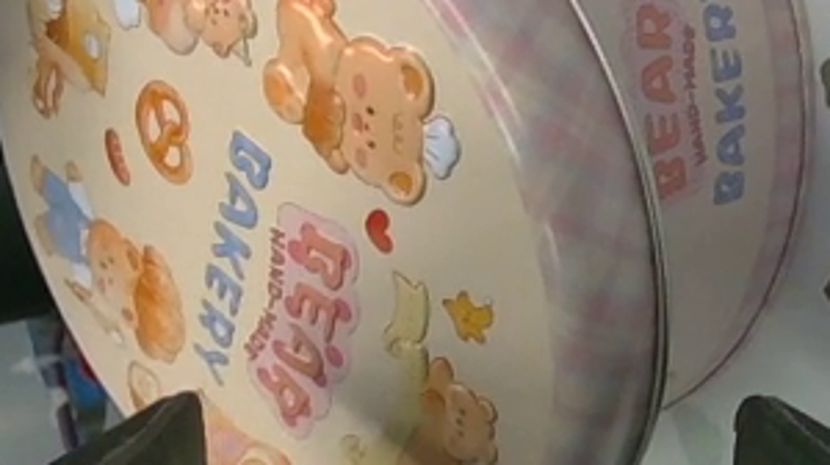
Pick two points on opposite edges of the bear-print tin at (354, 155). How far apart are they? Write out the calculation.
Physical size ≈ 13.8 cm
Endpoints: (9, 155), (803, 155)
Size in pixels = 803 − 9 = 794 px
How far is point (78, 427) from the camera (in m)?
0.49
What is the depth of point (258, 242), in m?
0.16
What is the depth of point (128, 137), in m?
0.17
